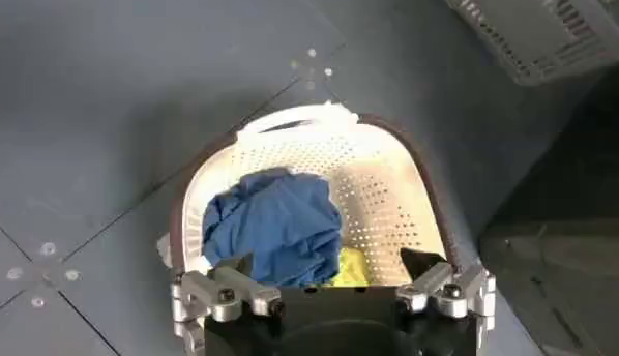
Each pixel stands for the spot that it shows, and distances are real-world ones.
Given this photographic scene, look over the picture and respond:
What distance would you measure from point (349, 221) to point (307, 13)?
42.2 cm

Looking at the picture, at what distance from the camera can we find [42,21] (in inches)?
21.12

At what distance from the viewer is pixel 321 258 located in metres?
0.482

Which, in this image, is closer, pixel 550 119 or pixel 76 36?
pixel 76 36

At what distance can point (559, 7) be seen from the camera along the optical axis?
601 millimetres

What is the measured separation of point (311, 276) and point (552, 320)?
460 mm

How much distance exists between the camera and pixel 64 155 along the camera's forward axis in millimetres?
510

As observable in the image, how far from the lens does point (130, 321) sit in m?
0.493

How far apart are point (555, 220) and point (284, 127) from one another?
48.0cm

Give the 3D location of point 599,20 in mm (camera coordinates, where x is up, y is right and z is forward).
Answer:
(265, 488, 562)

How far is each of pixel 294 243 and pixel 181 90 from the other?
1.057ft

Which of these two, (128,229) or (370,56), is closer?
(128,229)

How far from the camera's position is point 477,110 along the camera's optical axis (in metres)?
0.757

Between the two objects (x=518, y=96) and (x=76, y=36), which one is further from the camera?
(x=518, y=96)

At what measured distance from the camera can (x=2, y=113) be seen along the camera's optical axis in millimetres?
497

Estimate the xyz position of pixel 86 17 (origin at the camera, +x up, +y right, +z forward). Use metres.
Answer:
(0.261, -0.361, 0.556)

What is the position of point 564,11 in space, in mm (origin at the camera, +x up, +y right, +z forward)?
(299, 460, 602)

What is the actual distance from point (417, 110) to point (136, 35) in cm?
54.4

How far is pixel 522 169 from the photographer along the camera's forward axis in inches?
29.75

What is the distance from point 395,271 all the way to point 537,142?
548mm

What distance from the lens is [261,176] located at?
49.8 centimetres
